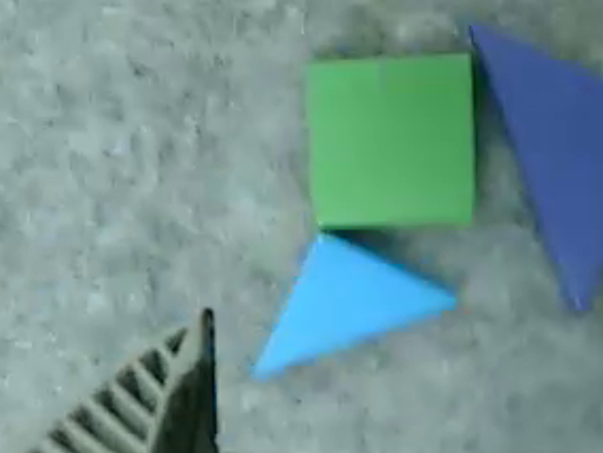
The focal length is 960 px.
Point (77, 96) sits 214 mm from the camera.
The estimated depth of point (264, 328) from the camera is 214 mm.
From where the picture was taken, point (544, 88) is about 199 mm away.
In camera coordinates, point (328, 58) has a depth of 211 mm.
The camera is separated from point (37, 196) by 216 mm.
A string stretched from point (328, 58) to point (279, 264) would measure 47 mm.
The camera is separated from point (321, 203) by 203 mm.
A string stretched from point (264, 328) to point (321, 203) would measure 32 mm.
